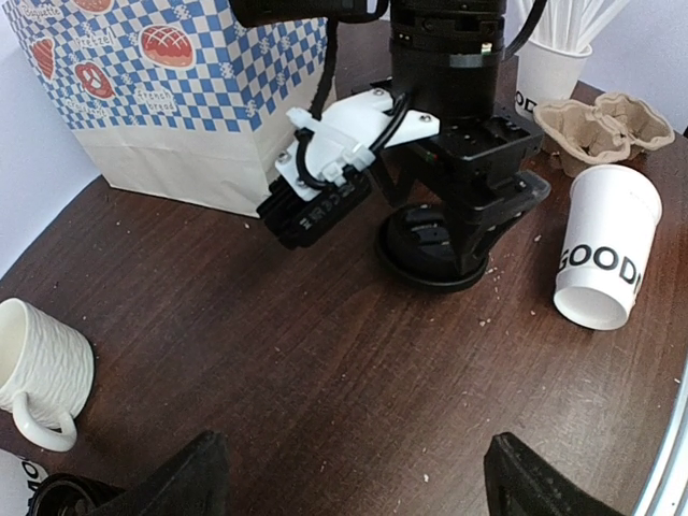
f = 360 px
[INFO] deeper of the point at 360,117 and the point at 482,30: point at 360,117
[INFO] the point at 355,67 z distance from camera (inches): 19.4
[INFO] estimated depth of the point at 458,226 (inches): 7.1
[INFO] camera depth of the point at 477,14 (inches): 4.8
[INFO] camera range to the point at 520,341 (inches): 9.9
